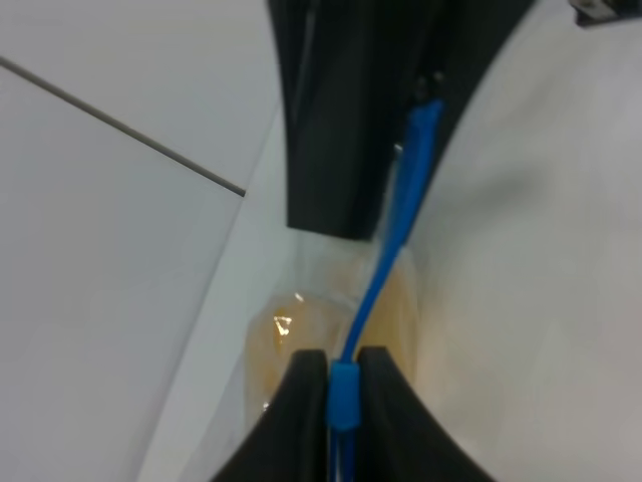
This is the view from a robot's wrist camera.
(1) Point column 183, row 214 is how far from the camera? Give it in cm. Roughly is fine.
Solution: 59 centimetres from the camera.
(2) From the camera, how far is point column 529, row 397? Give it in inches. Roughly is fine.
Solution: 10 inches from the camera.
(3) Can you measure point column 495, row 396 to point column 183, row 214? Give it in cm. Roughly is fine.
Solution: roughly 39 centimetres
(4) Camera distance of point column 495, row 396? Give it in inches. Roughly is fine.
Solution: I'd say 11 inches.
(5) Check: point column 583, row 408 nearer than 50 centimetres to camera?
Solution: yes
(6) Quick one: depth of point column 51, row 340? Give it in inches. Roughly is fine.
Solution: Estimated at 20 inches.
